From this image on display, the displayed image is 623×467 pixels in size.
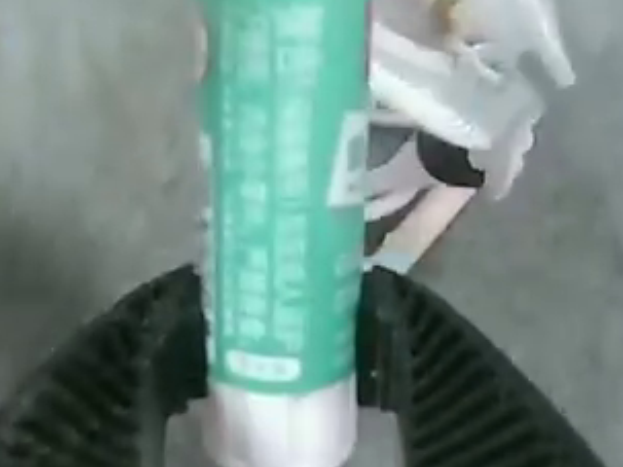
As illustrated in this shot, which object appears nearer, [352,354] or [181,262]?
[352,354]

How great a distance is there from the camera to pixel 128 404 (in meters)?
0.107

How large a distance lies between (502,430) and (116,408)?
0.139 ft

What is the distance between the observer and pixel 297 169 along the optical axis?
0.376 feet

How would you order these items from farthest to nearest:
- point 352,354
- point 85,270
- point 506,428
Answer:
point 85,270 → point 352,354 → point 506,428

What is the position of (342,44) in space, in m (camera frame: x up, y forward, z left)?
(0.023, 0.112, -0.004)

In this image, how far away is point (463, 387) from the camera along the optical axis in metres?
0.109

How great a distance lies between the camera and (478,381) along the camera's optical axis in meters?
0.111

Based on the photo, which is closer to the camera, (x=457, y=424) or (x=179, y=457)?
(x=457, y=424)

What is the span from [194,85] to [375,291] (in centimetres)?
19.8

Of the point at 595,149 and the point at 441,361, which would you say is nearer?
the point at 441,361

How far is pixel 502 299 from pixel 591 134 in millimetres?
67

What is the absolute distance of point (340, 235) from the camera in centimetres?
12.1

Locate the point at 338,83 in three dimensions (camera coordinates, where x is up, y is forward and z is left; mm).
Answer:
(18, 113, -3)

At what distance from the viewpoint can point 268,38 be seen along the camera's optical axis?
10.9cm

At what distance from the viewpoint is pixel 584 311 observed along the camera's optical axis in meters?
0.323

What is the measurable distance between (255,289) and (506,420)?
3.6 cm

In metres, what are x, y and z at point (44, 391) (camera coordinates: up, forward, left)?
(-0.018, 0.107, 0.030)

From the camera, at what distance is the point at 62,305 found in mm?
303

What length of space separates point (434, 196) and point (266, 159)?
0.203 meters

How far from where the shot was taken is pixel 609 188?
327 millimetres

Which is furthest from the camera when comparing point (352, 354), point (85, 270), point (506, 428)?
point (85, 270)
